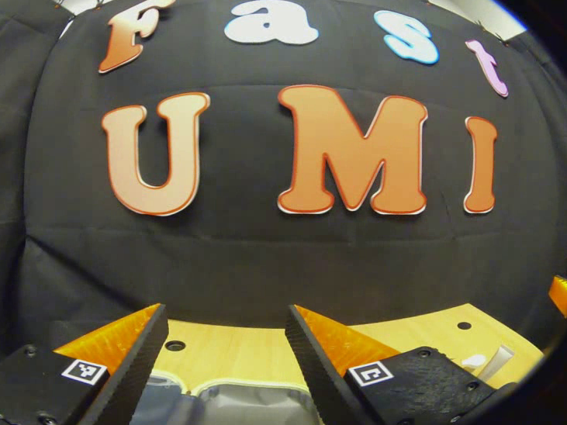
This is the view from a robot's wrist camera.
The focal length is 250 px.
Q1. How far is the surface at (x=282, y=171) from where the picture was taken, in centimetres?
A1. 57.5 centimetres

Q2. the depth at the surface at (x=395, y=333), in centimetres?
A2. 64.1 centimetres

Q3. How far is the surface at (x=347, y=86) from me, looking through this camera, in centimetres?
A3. 53.2 centimetres

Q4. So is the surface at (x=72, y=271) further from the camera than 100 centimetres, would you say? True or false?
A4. false

